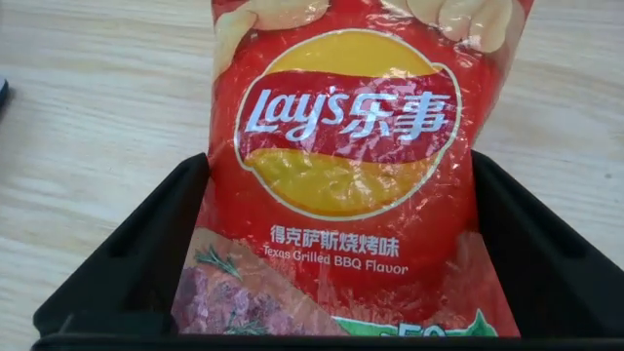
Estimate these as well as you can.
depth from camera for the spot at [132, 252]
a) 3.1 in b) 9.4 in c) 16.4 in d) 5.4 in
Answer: a)
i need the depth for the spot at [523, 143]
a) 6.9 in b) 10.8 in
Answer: a)
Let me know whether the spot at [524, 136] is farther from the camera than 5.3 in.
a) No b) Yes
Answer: b)
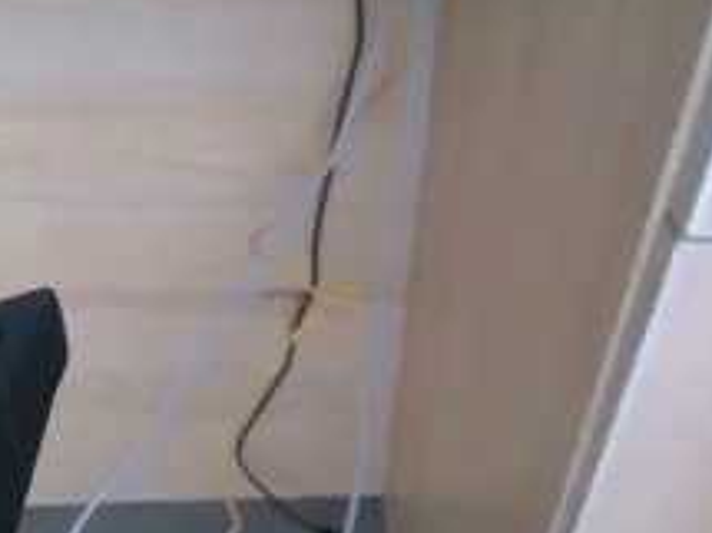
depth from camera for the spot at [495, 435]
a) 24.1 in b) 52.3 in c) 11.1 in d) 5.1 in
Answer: a)
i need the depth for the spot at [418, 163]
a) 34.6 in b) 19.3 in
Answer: a)
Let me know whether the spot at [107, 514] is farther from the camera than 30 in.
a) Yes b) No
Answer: a)
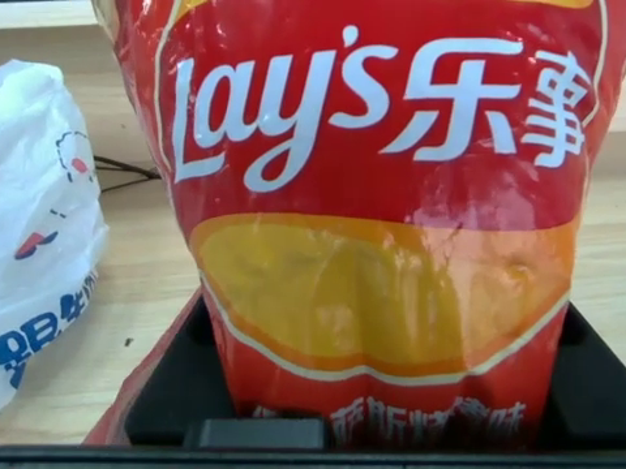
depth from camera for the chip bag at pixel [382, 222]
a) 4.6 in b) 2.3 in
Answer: b)
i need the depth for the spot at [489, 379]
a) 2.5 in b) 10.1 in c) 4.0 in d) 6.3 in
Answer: a)
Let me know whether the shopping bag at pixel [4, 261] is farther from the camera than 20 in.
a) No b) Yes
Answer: a)
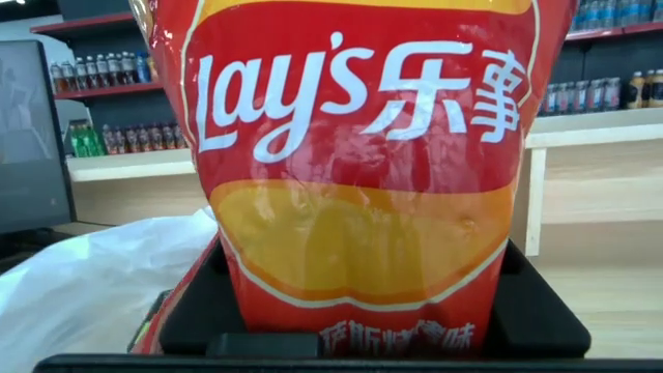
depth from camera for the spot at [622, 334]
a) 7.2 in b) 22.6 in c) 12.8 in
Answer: c)
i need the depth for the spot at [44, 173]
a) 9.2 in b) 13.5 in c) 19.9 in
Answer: c)
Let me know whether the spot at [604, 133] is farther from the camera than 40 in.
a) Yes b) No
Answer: b)
